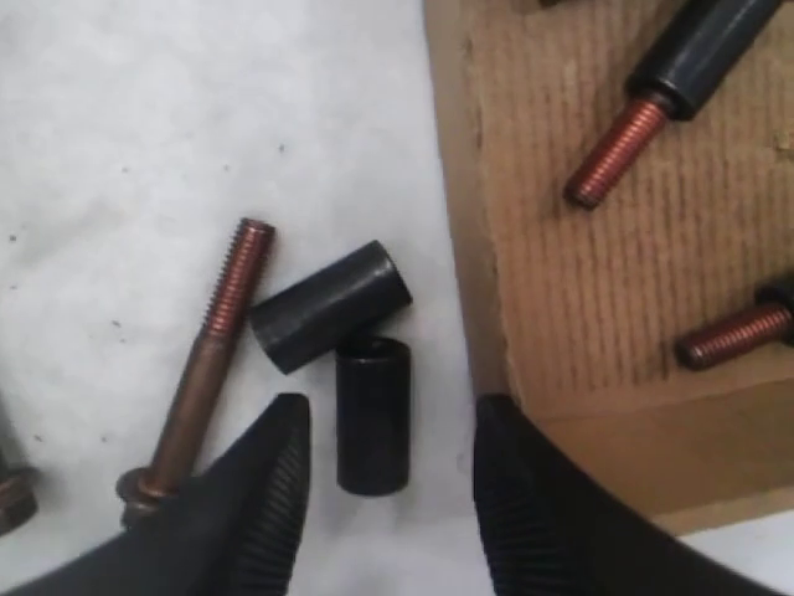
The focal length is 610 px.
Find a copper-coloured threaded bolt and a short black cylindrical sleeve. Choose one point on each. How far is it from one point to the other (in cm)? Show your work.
Copper-coloured threaded bolt: pixel (205, 360), depth ≈ 13.7 cm
Short black cylindrical sleeve: pixel (374, 416), depth ≈ 14.2 cm
Offset across the image ≈ 4.0 cm
Depth offset = 14.2 − 13.7 = 0.5 cm
Total distance = √(offset across the image² + depth offset²) = √(4.0² + 0.5²) = 4.0 cm
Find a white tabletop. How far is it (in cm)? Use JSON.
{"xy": [125, 124], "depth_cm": 13.7}
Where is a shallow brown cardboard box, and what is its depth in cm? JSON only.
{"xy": [453, 186], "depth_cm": 14.2}
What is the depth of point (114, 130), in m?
0.137
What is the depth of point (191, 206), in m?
0.142
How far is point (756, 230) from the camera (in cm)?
16.3
